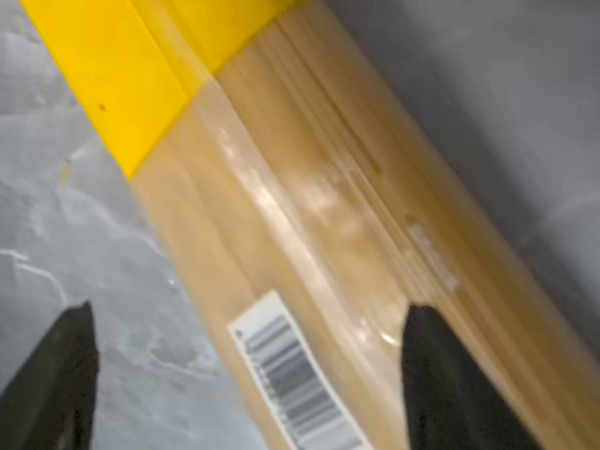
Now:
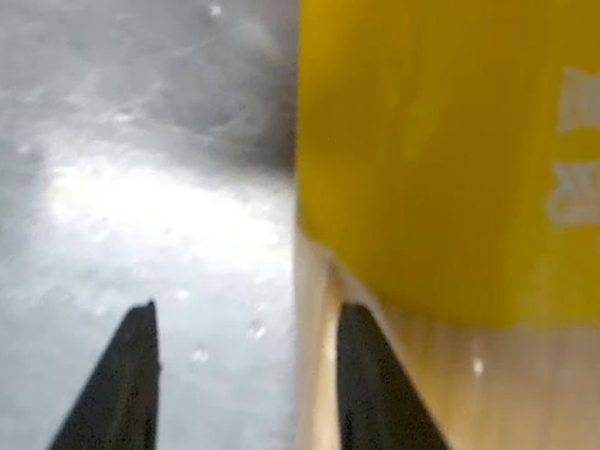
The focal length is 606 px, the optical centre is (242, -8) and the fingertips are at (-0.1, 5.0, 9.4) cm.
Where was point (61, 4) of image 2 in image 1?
[104, 286]
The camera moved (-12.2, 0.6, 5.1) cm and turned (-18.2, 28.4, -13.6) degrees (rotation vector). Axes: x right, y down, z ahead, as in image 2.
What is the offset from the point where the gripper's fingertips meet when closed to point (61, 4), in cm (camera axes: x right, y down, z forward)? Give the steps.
Match in image 1: (104, 286)
Lens distortion: small
Without the rotation = (104, 286) rotated by (18.2, -28.4, 13.6) degrees = (-314, 37)
Disparity in x = -314 - 61 = -375 px
Pixels from centre = -314 - 242 = -556 px
Depth = (focal length × move right - pixels from centre × move ahead) / disparity = (606 × (-12.2) - (-556) × 5.1) / (-375) = (-7393.2 - (-2835.6)) / (-375) = -4557.6 / (-375) = 12.2 cm
Right of the camera = (x - centre x) × depth / focal length = (61 - 242) × 12.2 / 606 = -3.6 cm
Down from the camera = (y - centre y) × depth / focal length = (4 - (-8)) × 12.2 / 606 = 0.2 cm
From the fingertips = (right, down, depth) - fingertips = (-3.6, 0.2, 12.2) - (-0.1, 5.0, 9.4) = (-3.5, -4.8, 2.8) cm
Would the fingertips close on that exact spot? no
